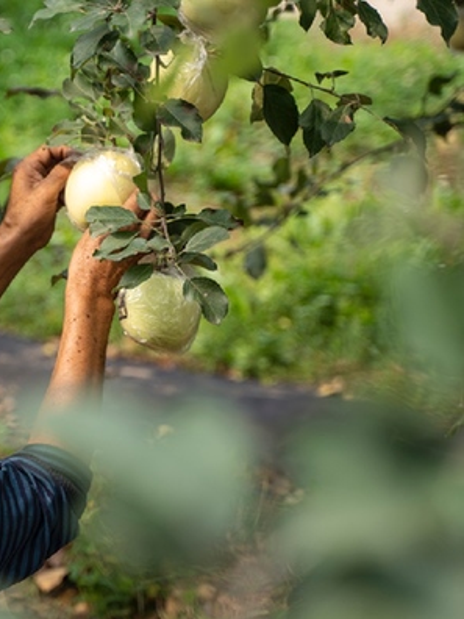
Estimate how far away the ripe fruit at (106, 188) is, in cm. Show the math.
Edge pixels: (83, 153), (83, 230)
Physical size ≈ 7.6 cm
Size in the image = 230 - 153 = 77 px
Focal length ≈ 3640 px
Distance from the camera = focal length · physical size / size in the image = 3640 · 7.6 / 77 = 359.3 cm
